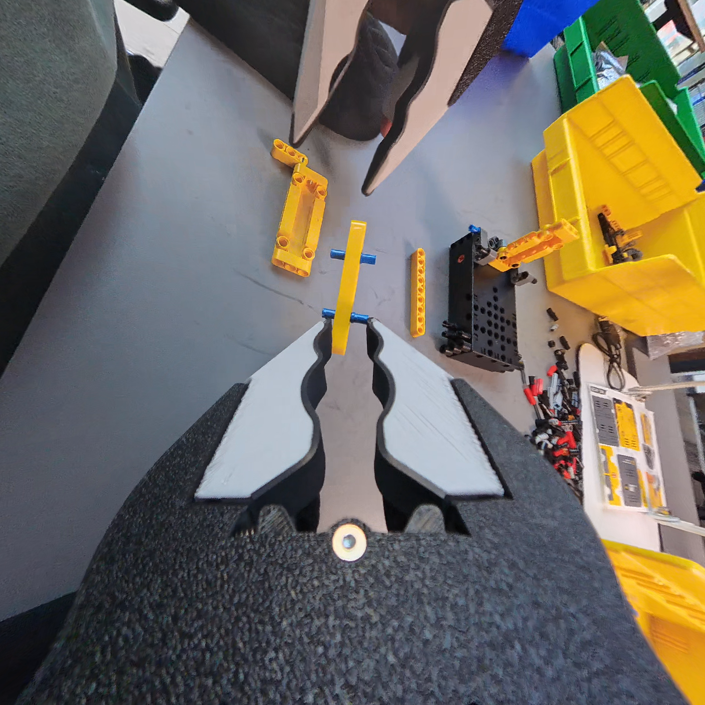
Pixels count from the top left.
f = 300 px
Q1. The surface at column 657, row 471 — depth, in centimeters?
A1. around 39.5 centimeters

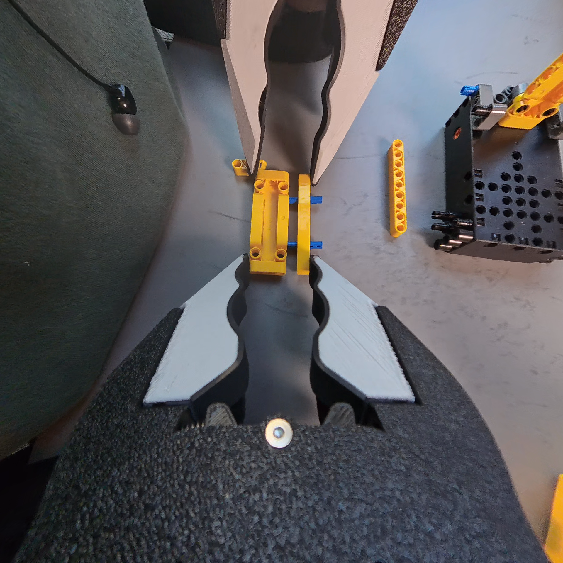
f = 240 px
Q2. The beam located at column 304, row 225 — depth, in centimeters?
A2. around 15.3 centimeters

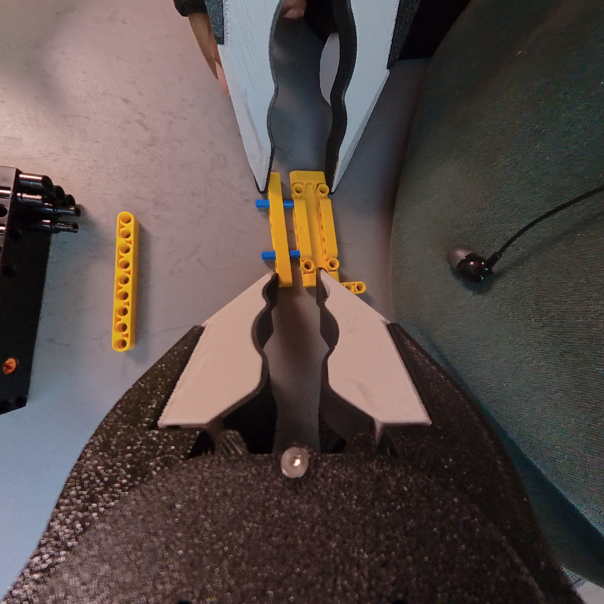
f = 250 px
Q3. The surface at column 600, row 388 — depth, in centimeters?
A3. around 9.2 centimeters

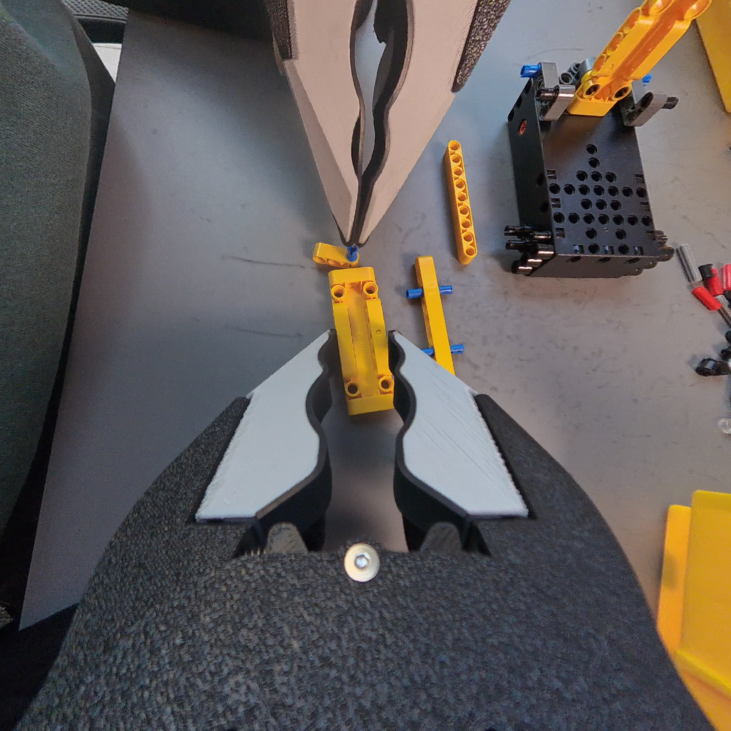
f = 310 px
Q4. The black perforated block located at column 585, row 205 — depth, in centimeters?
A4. around 15.9 centimeters

